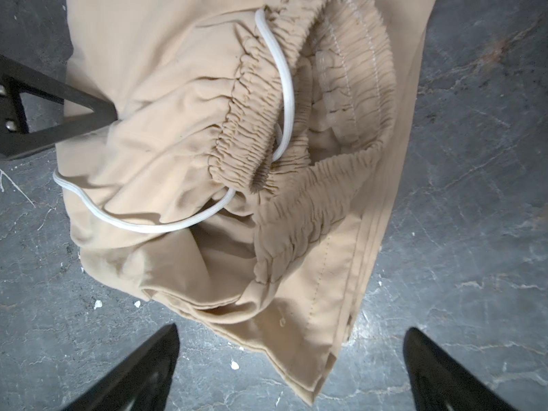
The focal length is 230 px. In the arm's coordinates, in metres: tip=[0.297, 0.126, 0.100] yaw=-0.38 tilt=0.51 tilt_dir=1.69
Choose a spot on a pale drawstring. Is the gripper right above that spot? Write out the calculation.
Pale drawstring: pixel (158, 228)
Where the gripper would land: (319, 276)
Offset right in the picture ≈ -0.114 m
Offset up in the picture ≈ 0.033 m
Picture right, in the arm's axes = (cos(yaw), sin(yaw)) = (cos(-0.38), sin(-0.38)) = (0.929, -0.371)
Picture up, in the arm's axes = (-sin(yaw), cos(yaw)) = (0.371, 0.929)
Move = offset right * picture right + offset up * picture up = -0.114 * (0.929, -0.371) + 0.033 * (0.371, 0.929) = (-0.094, 0.073) m
New position = tip + move = (0.297, 0.126) + (-0.094, 0.073) = (0.203, 0.199) m
Length of the move = sqrt((-0.094)^2 + 0.073^2) = 0.119 m
Lined up (within 0.02 m)? 0.119 >= 0.02, so no
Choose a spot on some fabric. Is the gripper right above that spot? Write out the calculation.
Fabric: pixel (212, 122)
Where the gripper would land: (319, 276)
Offset right in the picture ≈ -0.060 m
Offset up in the picture ≈ 0.098 m
Picture right, in the arm's axes = (cos(yaw), sin(yaw)) = (cos(-0.38), sin(-0.38)) = (0.929, -0.371)
Picture up, in the arm's axes = (-sin(yaw), cos(yaw)) = (0.371, 0.929)
Move = offset right * picture right + offset up * picture up = -0.060 * (0.929, -0.371) + 0.098 * (0.371, 0.929) = (-0.019, 0.113) m
New position = tip + move = (0.297, 0.126) + (-0.019, 0.113) = (0.278, 0.239) m
Length of the move = sqrt((-0.019)^2 + 0.113^2) = 0.115 m
Lined up (within 0.02 m)? 0.115 >= 0.02, so no
